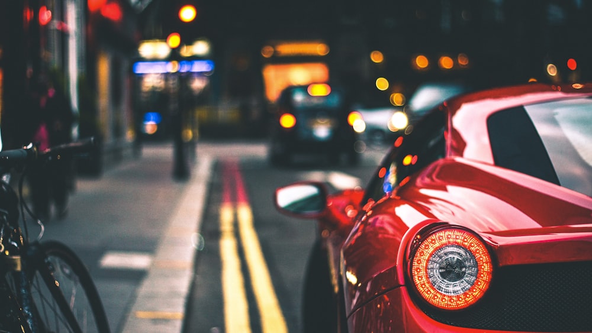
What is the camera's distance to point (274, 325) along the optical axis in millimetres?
5012

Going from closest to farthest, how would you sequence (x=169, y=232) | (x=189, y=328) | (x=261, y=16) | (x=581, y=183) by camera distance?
(x=581, y=183) < (x=189, y=328) < (x=169, y=232) < (x=261, y=16)

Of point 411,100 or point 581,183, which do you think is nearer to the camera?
point 581,183

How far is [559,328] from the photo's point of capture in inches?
77.8

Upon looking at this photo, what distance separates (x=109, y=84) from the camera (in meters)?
19.5

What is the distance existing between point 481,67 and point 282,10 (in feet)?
33.4

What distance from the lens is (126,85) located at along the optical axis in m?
23.0

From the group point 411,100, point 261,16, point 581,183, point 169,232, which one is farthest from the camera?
point 261,16

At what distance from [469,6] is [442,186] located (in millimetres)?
32406

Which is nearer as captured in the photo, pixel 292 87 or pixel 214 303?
pixel 214 303

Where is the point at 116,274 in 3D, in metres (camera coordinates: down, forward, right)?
(0.84, 6.15, -1.39)

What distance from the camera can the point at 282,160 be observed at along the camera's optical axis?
18328 millimetres

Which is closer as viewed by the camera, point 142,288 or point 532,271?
point 532,271

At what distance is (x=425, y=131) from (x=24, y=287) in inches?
64.3

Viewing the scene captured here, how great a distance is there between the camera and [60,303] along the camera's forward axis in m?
2.95

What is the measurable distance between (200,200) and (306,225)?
2.11m

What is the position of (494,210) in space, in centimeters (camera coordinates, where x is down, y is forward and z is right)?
(12, 218, 54)

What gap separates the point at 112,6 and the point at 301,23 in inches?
844

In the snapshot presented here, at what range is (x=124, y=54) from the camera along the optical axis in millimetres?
22484

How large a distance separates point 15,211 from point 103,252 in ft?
14.2

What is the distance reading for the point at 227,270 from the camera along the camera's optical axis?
6.84 meters

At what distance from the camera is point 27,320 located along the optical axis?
254 cm

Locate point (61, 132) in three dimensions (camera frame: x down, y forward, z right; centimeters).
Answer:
(-40, 921, -272)
